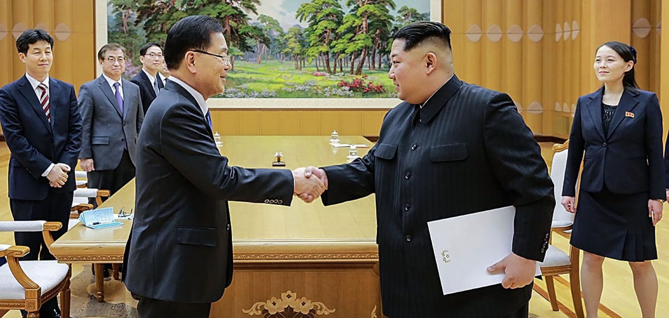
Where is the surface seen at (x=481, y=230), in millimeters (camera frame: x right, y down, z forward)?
(421, 205, 2096)

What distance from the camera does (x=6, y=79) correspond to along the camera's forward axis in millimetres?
13797

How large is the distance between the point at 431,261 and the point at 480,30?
1307 cm

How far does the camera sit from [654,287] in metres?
3.82

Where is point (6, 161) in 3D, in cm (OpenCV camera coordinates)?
(-529, 5, 1176)

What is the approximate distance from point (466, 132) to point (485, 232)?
11.7 inches

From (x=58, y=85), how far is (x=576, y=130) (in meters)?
3.04

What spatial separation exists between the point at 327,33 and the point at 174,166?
41.9 ft

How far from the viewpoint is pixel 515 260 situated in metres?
2.08

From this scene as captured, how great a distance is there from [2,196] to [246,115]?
6.53 m

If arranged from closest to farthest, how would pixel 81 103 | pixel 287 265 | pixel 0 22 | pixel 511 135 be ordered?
pixel 511 135, pixel 287 265, pixel 81 103, pixel 0 22

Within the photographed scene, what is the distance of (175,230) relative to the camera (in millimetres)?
2283

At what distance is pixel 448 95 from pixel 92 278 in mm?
3772

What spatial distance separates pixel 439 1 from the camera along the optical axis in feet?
47.9

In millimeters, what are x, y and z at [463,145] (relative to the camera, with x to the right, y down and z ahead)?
(369, -39, 2088)

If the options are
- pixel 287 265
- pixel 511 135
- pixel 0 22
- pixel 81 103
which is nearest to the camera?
pixel 511 135

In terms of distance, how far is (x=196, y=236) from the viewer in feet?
7.54

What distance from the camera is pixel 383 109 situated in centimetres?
1477

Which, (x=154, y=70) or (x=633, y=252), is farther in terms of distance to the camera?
(x=154, y=70)

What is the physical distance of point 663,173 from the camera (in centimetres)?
379

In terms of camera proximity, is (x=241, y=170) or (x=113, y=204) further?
(x=113, y=204)

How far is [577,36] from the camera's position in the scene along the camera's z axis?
13.2 m

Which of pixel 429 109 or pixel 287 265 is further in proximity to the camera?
pixel 287 265
